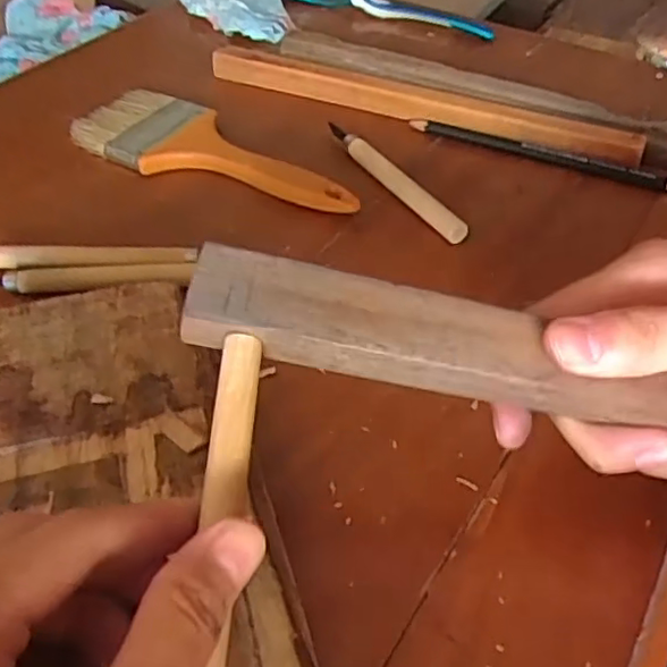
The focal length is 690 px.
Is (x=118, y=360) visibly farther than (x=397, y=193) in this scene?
No

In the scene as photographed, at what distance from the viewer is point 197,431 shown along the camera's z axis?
23.6cm

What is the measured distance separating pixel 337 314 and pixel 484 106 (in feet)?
0.92

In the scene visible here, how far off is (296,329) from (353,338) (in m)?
0.02

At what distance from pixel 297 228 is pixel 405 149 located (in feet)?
0.35

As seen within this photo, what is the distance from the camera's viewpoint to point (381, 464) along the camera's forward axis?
0.28 m

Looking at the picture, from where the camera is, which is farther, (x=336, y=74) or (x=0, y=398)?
(x=336, y=74)

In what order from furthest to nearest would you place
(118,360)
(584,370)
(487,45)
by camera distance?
(487,45) > (118,360) > (584,370)

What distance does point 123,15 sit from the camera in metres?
0.73

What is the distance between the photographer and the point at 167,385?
0.819 ft

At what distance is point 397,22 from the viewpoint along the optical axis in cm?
57.3

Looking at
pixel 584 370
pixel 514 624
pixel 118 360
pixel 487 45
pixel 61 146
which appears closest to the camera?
pixel 584 370

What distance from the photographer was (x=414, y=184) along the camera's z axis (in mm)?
394

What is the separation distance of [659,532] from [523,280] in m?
0.15

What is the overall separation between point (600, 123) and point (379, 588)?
316 millimetres

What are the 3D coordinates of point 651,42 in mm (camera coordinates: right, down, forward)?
(493, -451, 1075)

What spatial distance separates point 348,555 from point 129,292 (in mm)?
136

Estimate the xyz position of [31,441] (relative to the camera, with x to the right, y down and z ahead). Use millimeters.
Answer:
(-102, 37, 234)

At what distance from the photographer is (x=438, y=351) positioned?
21.1cm

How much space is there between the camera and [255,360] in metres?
0.21

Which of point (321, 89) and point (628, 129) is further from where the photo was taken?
point (321, 89)

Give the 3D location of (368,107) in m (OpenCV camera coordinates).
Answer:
(0.023, -0.152, 0.468)

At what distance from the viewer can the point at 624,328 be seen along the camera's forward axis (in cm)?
20.5
